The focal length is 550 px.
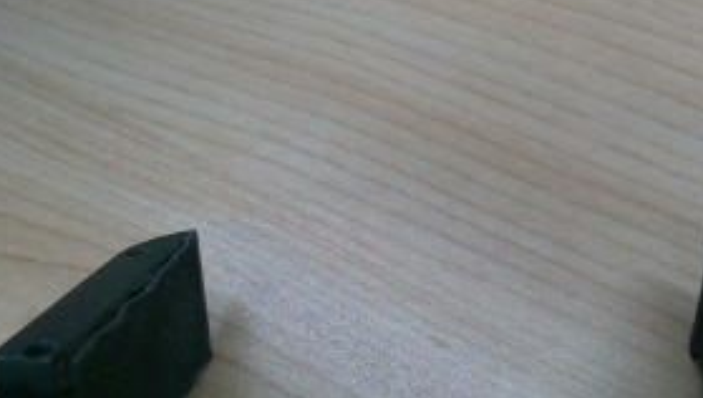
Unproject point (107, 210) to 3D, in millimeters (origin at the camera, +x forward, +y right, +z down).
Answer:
(117, -50, 2)

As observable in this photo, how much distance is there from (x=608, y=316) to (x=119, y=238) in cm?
9.6

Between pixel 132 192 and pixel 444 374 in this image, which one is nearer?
pixel 444 374

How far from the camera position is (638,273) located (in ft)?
0.33

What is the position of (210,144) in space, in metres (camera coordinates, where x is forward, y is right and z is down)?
(0.123, -0.030, -0.012)

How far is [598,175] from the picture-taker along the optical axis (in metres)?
0.11

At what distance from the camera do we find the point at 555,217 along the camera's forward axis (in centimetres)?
10.8

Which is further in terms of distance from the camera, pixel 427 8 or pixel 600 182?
pixel 427 8

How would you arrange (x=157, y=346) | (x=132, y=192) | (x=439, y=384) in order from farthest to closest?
(x=132, y=192), (x=439, y=384), (x=157, y=346)

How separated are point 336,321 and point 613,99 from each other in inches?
3.16

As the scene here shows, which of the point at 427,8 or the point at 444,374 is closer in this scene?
the point at 444,374

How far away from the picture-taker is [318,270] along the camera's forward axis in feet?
0.35

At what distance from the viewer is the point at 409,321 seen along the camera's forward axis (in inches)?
3.93

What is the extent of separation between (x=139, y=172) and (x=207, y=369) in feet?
0.15

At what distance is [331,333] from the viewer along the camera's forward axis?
3.94 inches

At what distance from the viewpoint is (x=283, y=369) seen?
9.7 cm

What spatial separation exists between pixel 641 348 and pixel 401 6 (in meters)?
0.10

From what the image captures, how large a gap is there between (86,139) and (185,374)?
0.07 metres

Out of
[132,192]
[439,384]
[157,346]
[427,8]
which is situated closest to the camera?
[157,346]

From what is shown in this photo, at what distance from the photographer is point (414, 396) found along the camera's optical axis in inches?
3.67

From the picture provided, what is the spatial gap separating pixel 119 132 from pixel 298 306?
0.06m

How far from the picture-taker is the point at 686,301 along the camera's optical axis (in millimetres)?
97

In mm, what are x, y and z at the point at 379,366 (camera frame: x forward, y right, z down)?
(96, 5, 30)
